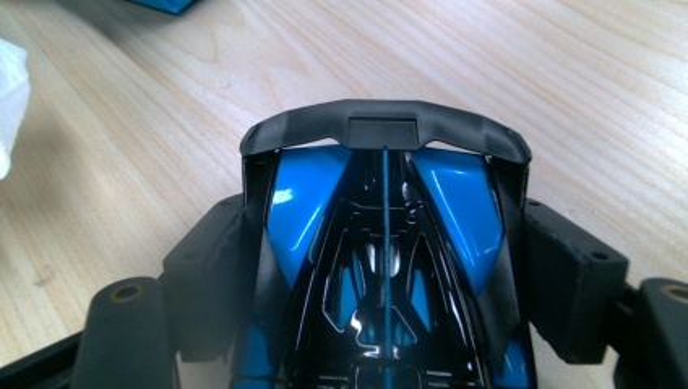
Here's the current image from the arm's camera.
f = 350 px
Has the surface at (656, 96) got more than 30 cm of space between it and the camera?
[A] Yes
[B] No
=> [B] No
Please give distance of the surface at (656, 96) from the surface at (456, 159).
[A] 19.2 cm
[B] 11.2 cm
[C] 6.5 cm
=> [B] 11.2 cm
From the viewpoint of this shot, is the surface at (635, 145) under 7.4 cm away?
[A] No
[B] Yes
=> [A] No
